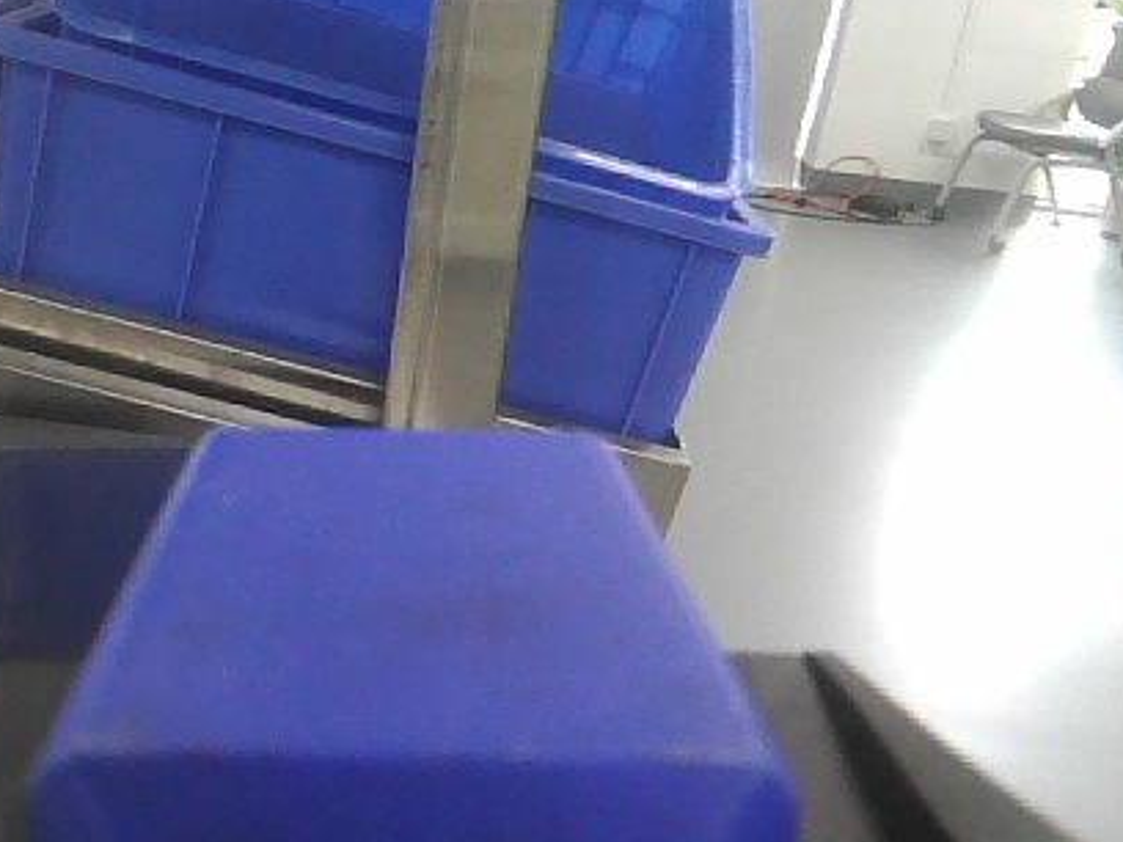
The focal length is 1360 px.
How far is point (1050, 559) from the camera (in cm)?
242.3
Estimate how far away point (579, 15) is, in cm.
108.9
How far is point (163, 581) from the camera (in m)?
0.093
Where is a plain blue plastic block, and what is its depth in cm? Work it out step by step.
Location: (414, 796)
Edges: (45, 756), (777, 756)
Size in pixels = 777 − 45 = 732 px
Real size ≈ 3.9 cm
Distance = focal length × real size / size in pixels = 1360 × 3.9 / 732 = 7.2 cm
